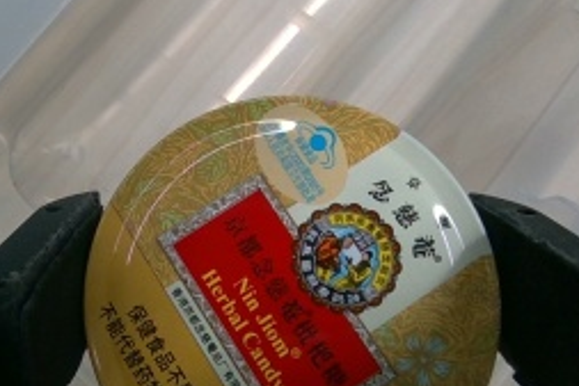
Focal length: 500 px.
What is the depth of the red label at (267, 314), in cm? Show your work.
Physical size ≈ 1.4 cm
Endpoints: (231, 339), (303, 290)
Size in the image = √((303 - 231)² + (339 - 290)²) = 87 px
Distance = focal length × physical size / size in the image = 500 × 1.4 / 87 = 8.0 cm
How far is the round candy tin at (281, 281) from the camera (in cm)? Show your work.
Physical size ≈ 6.6 cm
Endpoints: (87, 283), (494, 279)
Size in the image = √((494 - 87)² + (283 - 279)²) = 407 px
Distance = focal length × physical size / size in the image = 500 × 6.6 / 407 = 8.1 cm
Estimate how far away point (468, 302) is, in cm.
7.8
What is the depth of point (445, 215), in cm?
7.9
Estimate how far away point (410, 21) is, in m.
0.217
